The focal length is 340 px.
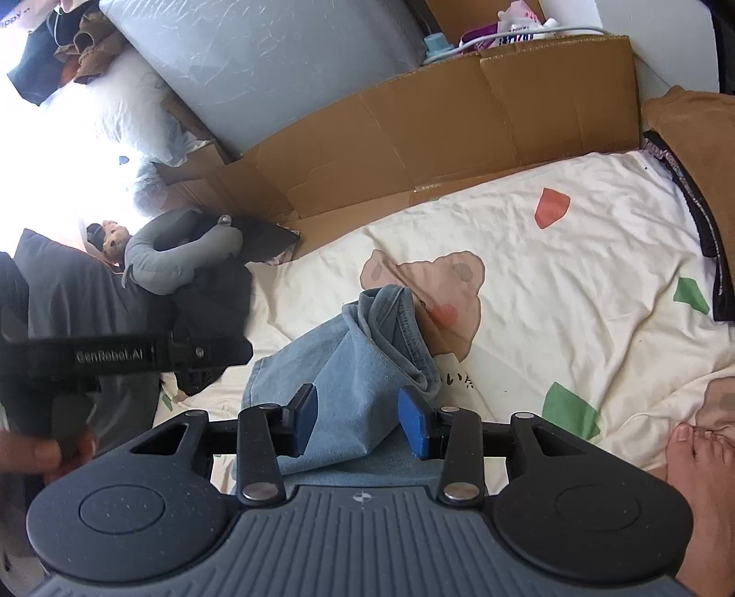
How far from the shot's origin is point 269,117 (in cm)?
58.0

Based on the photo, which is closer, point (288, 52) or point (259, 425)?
point (259, 425)

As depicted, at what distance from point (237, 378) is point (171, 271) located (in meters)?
0.26

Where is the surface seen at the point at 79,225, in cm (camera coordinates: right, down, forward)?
(-67.8, -20.7, 59.0)

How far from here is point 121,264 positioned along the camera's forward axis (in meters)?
0.65

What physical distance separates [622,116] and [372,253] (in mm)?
461

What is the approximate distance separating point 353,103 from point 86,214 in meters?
0.67

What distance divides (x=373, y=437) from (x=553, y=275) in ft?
0.91

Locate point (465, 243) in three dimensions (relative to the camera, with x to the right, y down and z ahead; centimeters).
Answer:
(14.4, -9.6, 46.3)

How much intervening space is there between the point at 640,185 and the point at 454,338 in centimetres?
34.6

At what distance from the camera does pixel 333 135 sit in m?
0.56

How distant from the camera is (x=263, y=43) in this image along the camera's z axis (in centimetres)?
44.3

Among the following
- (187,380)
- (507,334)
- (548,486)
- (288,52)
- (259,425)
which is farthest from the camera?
(187,380)

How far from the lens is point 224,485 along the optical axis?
44.3 centimetres

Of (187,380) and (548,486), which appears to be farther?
(187,380)

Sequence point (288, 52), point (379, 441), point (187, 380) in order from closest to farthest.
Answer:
point (379, 441), point (288, 52), point (187, 380)

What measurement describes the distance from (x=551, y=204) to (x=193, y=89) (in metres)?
0.70

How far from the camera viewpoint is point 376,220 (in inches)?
24.87

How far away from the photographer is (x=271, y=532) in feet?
0.14

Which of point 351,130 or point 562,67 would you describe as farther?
point 351,130

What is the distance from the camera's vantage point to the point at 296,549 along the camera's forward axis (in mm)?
41

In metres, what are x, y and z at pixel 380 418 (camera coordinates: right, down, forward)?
(0.014, 0.090, 0.282)

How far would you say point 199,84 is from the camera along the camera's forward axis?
525 millimetres
